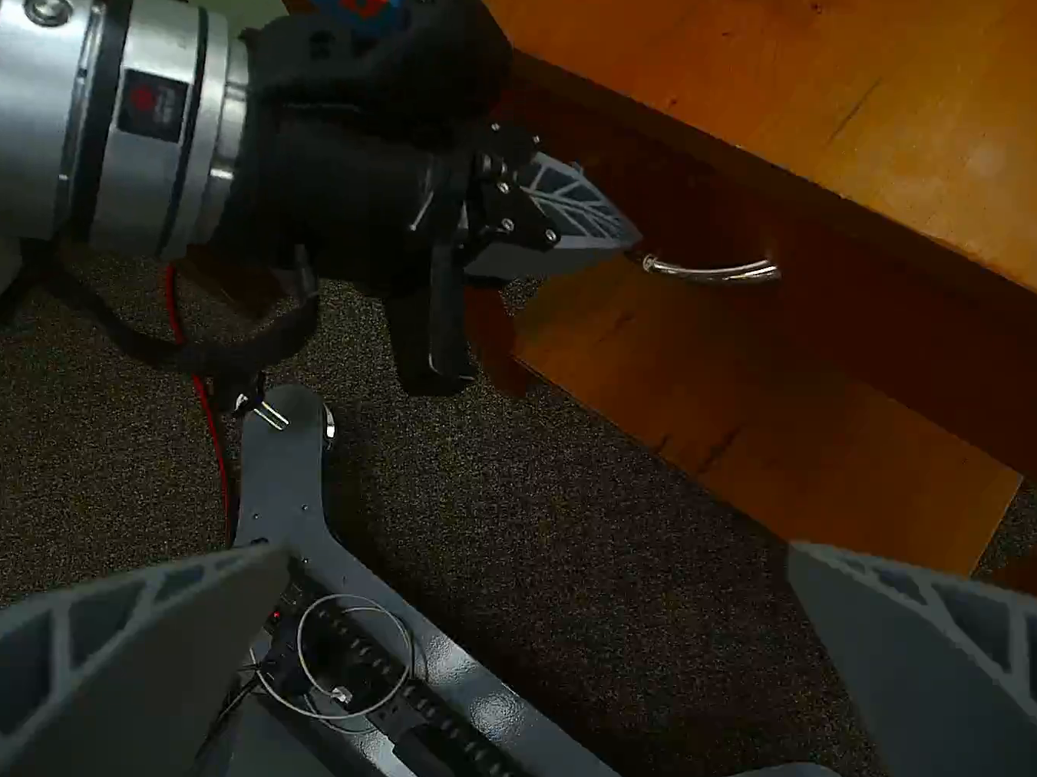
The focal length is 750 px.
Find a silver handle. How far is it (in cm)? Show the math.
Position in the image: (758, 272)
Edge pixels: (640, 267), (781, 274)
Apparent size = √((781 − 640)² + (274 − 267)²) = 141 px
True size ≈ 6.1 cm
Depth = focal length × true size ÷ apparent size = 750 × 6.1 ÷ 141 = 32.4 cm
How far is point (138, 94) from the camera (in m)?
0.175
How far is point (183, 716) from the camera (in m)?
0.083
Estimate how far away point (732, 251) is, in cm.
32.0
